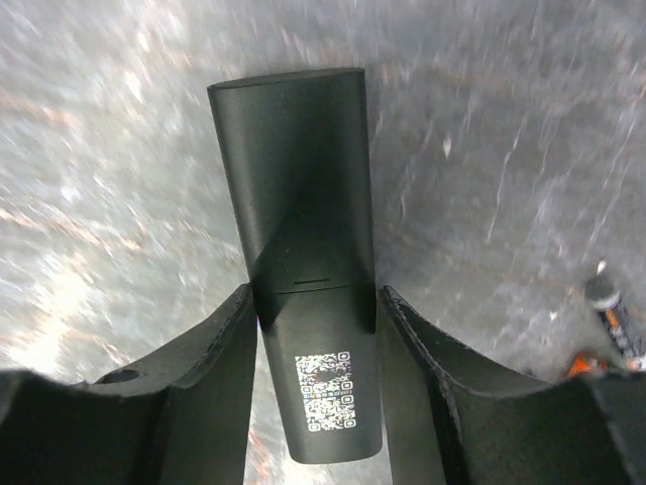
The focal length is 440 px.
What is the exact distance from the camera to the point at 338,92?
109 mm

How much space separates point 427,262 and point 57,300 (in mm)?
135

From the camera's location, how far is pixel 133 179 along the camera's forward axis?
13.8cm

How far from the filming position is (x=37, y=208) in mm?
143

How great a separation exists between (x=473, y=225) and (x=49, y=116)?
13.5cm

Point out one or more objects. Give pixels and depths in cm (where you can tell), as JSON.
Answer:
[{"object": "orange band", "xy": [586, 364]}, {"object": "black remote control", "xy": [301, 192], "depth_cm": 12.0}]

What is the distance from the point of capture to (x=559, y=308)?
159 mm

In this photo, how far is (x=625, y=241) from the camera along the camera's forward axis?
14.6 cm

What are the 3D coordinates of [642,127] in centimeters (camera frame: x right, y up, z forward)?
(9.4, 3.4, 12.8)

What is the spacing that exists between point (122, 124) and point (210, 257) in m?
0.050

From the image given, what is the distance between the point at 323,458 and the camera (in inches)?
6.94

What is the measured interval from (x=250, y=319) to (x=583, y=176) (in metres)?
0.111

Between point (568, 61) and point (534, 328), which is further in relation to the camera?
point (534, 328)

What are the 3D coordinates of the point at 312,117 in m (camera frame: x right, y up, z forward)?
(-0.003, 0.032, 0.111)

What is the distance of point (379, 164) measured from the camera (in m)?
0.134

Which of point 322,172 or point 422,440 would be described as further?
point 322,172

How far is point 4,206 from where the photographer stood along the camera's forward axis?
0.468 ft

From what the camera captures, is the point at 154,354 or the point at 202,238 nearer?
the point at 154,354
